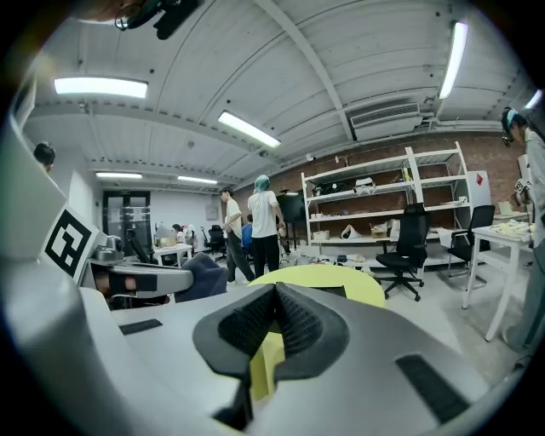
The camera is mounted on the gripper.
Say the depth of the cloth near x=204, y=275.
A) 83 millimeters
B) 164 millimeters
B
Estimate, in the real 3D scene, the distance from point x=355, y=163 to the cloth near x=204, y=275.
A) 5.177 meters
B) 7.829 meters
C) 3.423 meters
C
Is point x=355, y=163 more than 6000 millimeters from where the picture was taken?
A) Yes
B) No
B
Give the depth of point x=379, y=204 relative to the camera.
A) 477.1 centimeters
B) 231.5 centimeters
B
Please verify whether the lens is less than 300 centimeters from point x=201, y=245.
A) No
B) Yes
A
